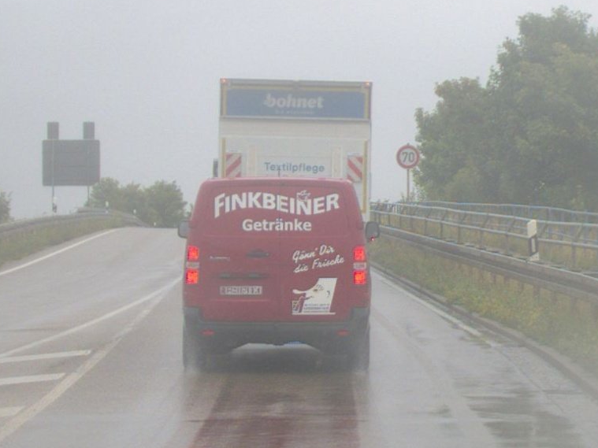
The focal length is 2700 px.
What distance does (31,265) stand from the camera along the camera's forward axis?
195 ft

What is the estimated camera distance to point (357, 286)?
2561 cm

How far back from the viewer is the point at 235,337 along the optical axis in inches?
1002

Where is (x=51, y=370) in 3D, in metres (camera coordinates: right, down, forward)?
(-2.46, 1.44, 26.84)

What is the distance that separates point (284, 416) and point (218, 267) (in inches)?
60.6

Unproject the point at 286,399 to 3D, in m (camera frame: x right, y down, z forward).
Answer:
(-0.12, 1.65, 25.56)

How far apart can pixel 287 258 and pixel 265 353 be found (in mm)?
1035

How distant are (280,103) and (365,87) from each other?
1.41 m

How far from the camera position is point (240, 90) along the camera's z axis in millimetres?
44527

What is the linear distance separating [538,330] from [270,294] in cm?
865

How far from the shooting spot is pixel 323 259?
1006 inches

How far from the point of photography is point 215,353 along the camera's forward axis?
25.6m

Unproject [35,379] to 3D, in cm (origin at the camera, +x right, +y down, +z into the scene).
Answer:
(-250, 146, 2557)

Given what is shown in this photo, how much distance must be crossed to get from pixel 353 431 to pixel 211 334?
5.34 ft

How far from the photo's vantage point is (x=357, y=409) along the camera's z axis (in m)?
25.6

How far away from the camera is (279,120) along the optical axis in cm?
4457

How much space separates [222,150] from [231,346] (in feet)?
63.5

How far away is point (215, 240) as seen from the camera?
2568cm
